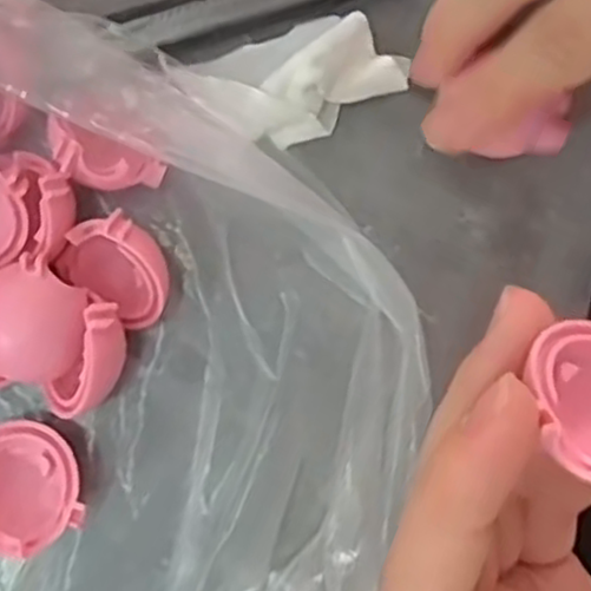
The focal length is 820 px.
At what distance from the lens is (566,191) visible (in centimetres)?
22.6

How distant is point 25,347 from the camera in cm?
19.4

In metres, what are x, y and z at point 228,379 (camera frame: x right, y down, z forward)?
(-0.018, 0.020, 0.217)

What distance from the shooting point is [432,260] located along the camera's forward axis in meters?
0.220

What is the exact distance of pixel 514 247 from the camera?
224 mm

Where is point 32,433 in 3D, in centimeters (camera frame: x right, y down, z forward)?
(-6.3, 3.2, 20.0)

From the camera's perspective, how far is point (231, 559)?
0.204 m

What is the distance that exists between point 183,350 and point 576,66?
0.386 ft

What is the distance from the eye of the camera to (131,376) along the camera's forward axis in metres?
0.214

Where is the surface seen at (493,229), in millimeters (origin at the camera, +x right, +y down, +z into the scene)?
(53, -19, 224)

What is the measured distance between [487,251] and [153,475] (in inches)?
4.06

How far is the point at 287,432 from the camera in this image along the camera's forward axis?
0.716 ft

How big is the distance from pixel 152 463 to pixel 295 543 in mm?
39

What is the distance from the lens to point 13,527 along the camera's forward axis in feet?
0.658

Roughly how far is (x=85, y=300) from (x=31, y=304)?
0.012 metres

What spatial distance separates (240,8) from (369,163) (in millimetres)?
55

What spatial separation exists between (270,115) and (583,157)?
0.283ft

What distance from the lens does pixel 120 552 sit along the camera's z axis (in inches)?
8.34
